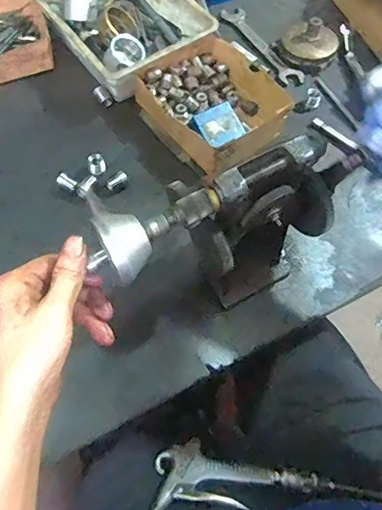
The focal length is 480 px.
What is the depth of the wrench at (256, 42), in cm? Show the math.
Edge pixels: (226, 10), (300, 85)
Physical span parallel to the image plane ≈ 15.3 cm
Span in the image = √((300 - 226)² + (85 - 10)²) = 105 px
Distance = focal length × physical span / span in the image = 480 × 15.3 / 105 = 69.9 cm
